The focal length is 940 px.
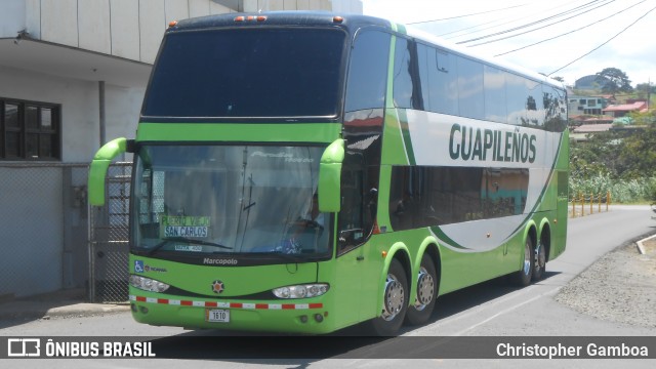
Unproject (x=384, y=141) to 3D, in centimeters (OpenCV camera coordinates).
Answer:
(70, -52, 1148)

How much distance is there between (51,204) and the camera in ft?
54.4

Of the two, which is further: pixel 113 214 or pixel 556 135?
pixel 556 135

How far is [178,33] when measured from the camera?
1112cm

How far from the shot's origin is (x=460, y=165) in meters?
14.4

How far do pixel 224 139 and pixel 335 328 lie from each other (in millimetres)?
2387

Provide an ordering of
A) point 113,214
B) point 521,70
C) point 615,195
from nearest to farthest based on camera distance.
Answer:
point 113,214 < point 521,70 < point 615,195

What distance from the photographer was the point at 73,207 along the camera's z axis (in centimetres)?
1689

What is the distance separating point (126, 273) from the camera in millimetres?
15172

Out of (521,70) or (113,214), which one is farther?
(521,70)

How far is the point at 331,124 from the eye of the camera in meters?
10.1

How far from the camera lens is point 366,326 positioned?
40.3ft

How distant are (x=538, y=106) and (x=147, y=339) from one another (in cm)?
1024

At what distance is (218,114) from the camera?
1046 centimetres

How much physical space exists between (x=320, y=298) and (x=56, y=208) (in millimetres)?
8331

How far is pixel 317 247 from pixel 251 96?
1.87m

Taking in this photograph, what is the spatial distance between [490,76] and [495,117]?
71 centimetres

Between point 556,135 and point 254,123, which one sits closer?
point 254,123

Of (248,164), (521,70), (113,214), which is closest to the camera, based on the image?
(248,164)

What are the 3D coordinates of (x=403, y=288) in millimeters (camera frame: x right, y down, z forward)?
(973, 1343, 12102)

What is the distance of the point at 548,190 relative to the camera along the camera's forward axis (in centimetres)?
1977

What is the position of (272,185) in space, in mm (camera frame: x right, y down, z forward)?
(-600, 6, 10070)

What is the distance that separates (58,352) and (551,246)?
12246 mm
